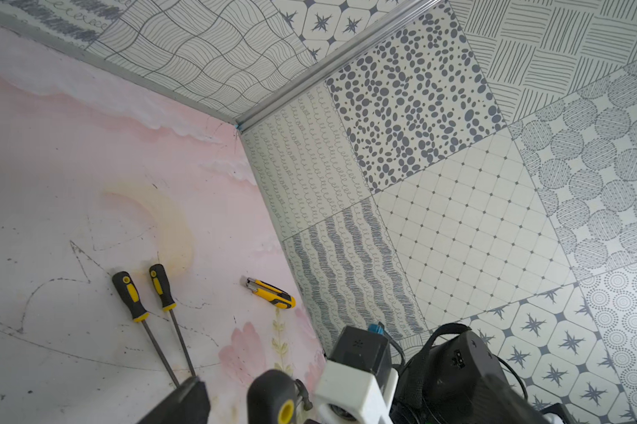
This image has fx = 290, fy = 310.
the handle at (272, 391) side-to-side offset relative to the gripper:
Left by 2.4 centimetres
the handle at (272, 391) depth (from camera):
9.9 centimetres
